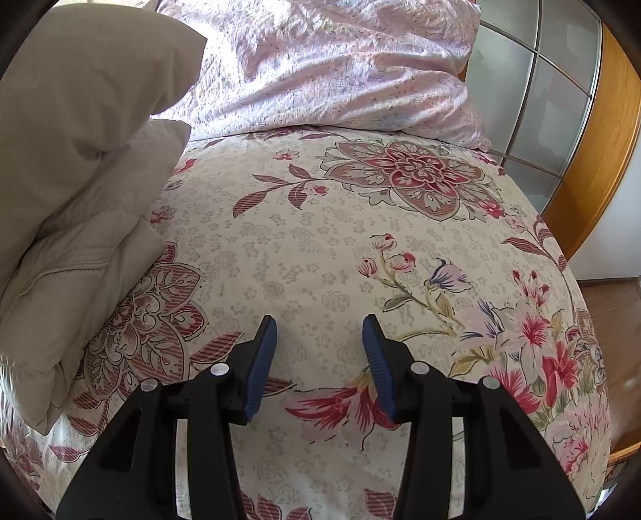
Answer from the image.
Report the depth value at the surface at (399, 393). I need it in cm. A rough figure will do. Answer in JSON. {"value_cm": 7}
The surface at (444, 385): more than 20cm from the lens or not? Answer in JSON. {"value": false}
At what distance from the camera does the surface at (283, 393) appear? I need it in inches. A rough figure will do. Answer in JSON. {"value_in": 4}
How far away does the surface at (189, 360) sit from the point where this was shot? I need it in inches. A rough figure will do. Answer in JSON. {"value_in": 4}
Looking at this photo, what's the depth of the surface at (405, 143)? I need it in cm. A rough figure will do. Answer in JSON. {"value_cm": 28}
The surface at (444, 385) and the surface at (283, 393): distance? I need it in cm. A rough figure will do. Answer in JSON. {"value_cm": 7}
